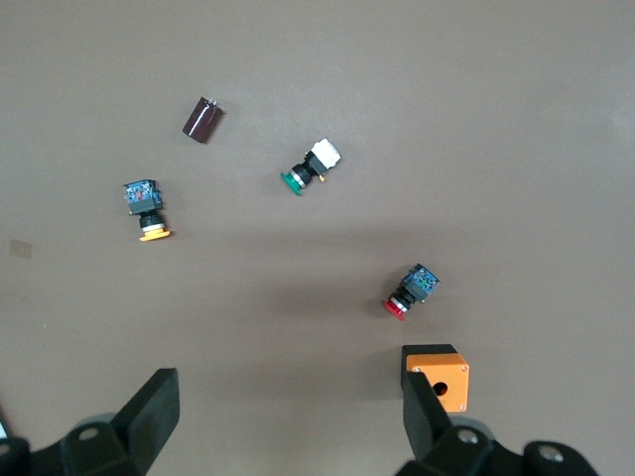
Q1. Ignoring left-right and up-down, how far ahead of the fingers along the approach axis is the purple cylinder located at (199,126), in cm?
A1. Around 35 centimetres

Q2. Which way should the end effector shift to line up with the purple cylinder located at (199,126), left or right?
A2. Left

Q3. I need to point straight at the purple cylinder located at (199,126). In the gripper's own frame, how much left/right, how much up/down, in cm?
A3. Left 14 centimetres / up 17 centimetres

